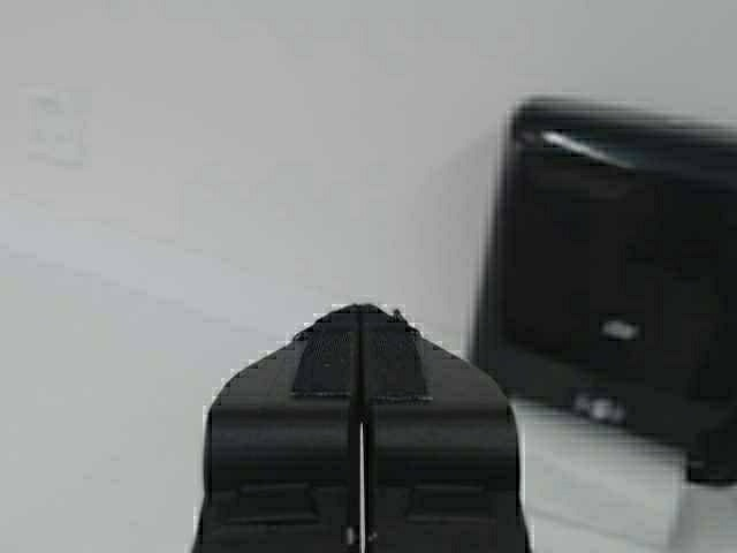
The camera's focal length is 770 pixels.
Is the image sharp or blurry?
Blurry
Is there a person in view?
No, none visible
200 cm — is the spot located at 623,265 closer than that to the camera? (yes/no)
Yes.
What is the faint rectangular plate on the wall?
A wall outlet
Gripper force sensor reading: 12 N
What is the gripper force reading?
The gripper force reading is 12 N.
